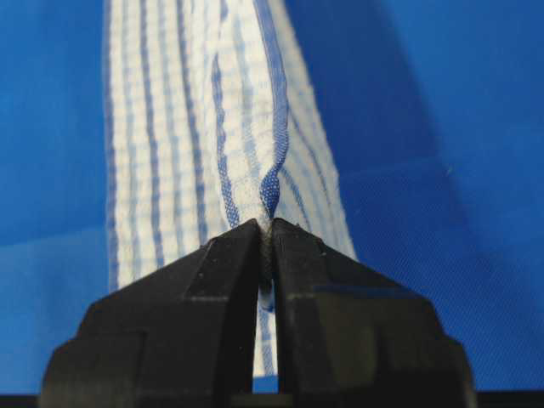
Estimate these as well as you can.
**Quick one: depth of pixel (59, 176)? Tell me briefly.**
Pixel (59, 176) lies at roughly 33.6 cm from the camera.

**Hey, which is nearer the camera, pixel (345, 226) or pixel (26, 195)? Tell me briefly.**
Weighing pixel (345, 226) against pixel (26, 195) for camera distance, the nearer is pixel (345, 226).

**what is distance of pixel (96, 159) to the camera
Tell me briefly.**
From where the picture was taken, pixel (96, 159) is about 33.6 cm away.

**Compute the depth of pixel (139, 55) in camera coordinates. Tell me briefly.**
Pixel (139, 55) appears at a camera distance of 35.5 cm.

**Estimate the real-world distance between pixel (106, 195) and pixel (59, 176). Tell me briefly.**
The actual distance between pixel (106, 195) and pixel (59, 176) is close to 3.7 cm.

